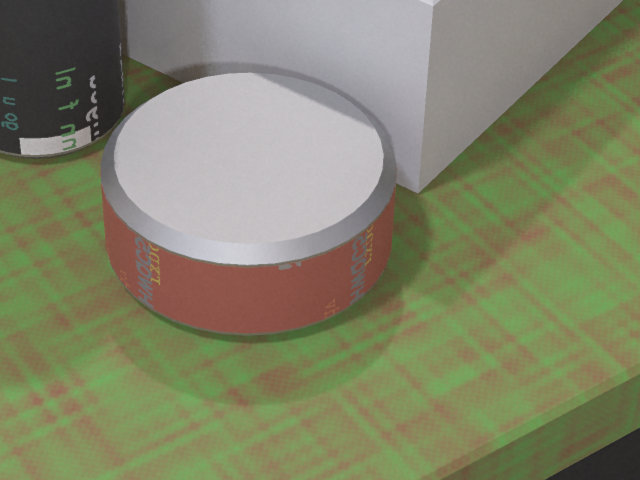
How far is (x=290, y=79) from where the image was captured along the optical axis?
0.532 metres

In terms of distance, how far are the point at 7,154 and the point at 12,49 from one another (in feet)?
0.138

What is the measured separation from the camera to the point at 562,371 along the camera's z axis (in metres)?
0.493

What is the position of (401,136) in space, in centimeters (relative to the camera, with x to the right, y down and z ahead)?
(2.5, -3.1, 53.7)

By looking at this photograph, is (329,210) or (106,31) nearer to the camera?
(329,210)

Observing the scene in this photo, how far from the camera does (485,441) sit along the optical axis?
1.552 feet

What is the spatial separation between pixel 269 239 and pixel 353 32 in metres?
0.081

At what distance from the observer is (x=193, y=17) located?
0.565 meters

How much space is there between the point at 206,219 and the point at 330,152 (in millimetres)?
45

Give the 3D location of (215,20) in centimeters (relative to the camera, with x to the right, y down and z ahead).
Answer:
(-3.3, -6.9, 55.9)

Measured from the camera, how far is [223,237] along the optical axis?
479mm

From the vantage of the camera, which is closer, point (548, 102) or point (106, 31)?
point (106, 31)

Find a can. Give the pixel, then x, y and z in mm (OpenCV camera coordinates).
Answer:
(248, 203), at (-20, -10, 489)

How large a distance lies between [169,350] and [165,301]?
14mm

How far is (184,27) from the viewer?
0.570m

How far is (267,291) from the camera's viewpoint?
0.484m

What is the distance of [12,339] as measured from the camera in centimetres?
49.7

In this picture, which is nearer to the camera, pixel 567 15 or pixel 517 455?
pixel 517 455
